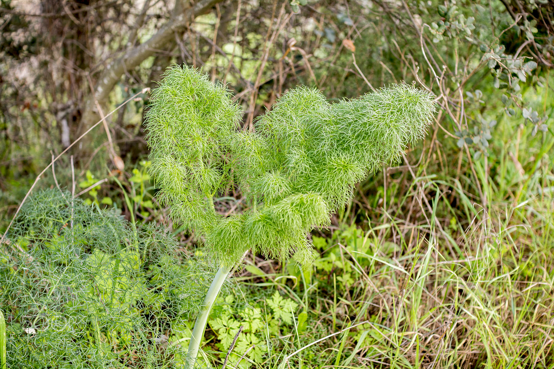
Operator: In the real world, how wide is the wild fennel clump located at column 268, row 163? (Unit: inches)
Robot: 16.8
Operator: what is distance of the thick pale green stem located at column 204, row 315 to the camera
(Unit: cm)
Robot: 77.7
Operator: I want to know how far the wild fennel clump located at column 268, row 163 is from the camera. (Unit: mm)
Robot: 738
